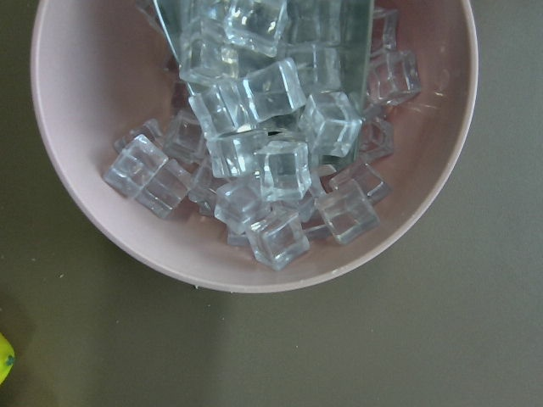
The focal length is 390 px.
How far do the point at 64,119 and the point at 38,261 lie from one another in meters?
0.145

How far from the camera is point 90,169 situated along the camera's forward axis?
0.200 m

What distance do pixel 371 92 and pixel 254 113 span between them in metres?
0.075

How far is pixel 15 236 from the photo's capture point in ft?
0.935

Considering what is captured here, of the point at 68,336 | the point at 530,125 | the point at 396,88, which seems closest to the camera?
the point at 396,88

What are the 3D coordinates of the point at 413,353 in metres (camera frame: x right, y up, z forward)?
(0.101, -0.108, 0.280)

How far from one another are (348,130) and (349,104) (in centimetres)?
1.4

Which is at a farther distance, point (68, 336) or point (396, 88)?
point (68, 336)

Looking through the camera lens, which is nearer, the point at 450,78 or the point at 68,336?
the point at 450,78

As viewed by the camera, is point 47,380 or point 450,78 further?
point 47,380

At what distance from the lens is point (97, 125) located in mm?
214

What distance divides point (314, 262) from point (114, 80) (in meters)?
0.152

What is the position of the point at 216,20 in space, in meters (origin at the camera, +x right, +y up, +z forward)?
(-0.026, 0.083, 0.180)

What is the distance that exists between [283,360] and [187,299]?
0.083 meters

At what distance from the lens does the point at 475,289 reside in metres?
0.275

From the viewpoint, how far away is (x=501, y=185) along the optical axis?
0.269 metres

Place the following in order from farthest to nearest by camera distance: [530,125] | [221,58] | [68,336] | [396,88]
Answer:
1. [68,336]
2. [530,125]
3. [396,88]
4. [221,58]

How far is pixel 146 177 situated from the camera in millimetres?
211

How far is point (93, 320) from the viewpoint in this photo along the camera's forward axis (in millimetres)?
287

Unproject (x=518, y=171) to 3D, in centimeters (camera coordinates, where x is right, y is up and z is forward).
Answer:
(16.9, 2.1, 26.8)

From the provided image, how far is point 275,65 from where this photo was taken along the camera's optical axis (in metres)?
0.170

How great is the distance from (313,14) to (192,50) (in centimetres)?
5.9

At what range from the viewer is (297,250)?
20.2cm
